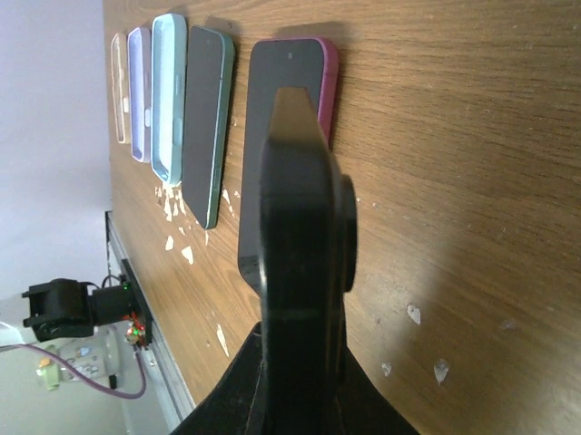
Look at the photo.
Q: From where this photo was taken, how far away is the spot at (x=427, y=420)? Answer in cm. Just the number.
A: 13.5
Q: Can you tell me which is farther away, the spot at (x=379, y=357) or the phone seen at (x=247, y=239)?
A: phone seen at (x=247, y=239)
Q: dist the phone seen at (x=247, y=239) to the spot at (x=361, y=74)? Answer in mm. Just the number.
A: 124
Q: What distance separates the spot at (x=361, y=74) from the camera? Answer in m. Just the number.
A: 0.145
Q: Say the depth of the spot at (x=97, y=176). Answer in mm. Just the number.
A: 794
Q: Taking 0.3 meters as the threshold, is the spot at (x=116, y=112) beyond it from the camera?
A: Yes.
